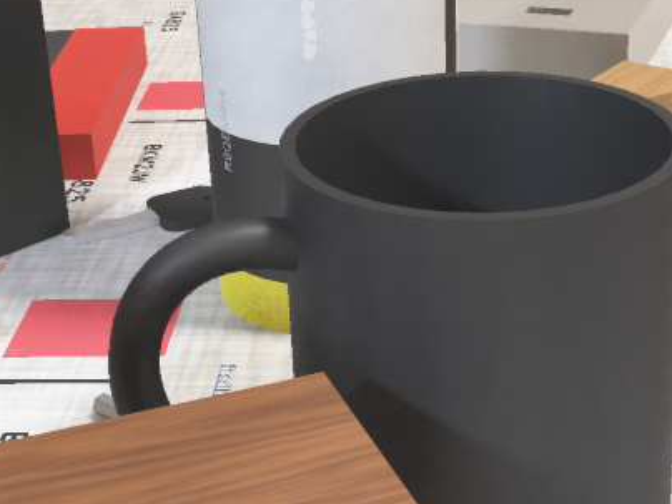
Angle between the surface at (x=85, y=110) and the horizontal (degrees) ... 0
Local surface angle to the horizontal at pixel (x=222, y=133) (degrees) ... 90
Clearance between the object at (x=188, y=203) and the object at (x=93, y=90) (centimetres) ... 3.3
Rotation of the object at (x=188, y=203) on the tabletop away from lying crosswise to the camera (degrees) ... 27
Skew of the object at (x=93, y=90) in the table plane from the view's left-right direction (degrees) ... 89
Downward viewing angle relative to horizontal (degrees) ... 25
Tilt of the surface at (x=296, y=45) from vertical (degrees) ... 0
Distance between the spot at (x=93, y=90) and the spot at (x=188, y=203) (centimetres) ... 8.7
